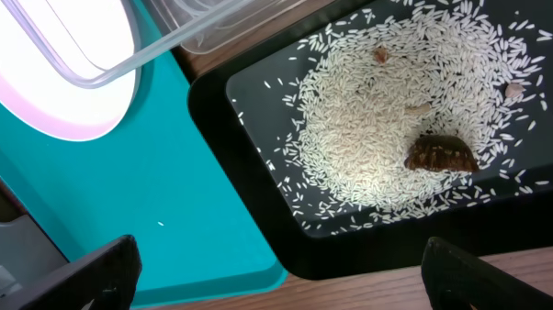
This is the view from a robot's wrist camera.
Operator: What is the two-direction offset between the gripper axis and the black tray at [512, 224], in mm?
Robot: The gripper should go 164 millimetres to the right and 68 millimetres down.
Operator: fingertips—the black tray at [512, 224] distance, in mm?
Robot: That's about 202 millimetres.
